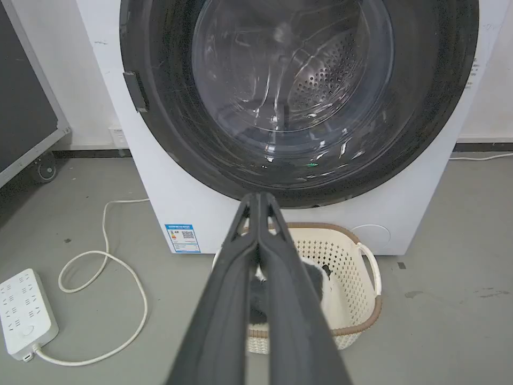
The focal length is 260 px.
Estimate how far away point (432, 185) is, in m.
0.517
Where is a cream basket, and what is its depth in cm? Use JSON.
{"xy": [325, 242], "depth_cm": 60.3}
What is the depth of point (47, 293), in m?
0.660
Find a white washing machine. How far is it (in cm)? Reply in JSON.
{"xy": [292, 98], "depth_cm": 46.6}
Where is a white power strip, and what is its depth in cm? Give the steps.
Pixel: (26, 316)
Edge pixels: (2, 324), (49, 306)
Size in the image = √((49 - 2)² + (324 - 306)²) = 50 px
Actual size ≈ 11.1 cm
Distance = focal length · actual size / size in the image = 260 · 11.1 / 50 = 57.7 cm
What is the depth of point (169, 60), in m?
0.391
